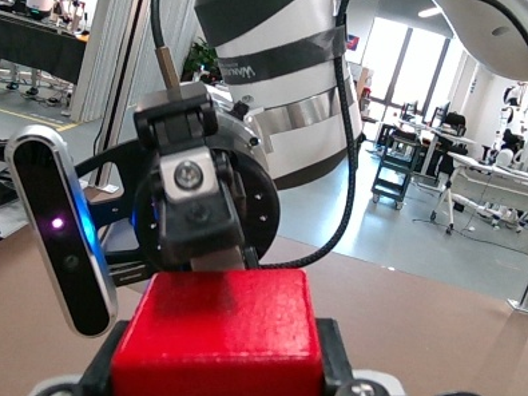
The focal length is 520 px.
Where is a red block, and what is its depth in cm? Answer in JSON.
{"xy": [218, 372], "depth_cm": 11.9}
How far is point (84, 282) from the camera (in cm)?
17.8
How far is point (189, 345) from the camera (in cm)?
12.4
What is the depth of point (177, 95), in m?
0.191
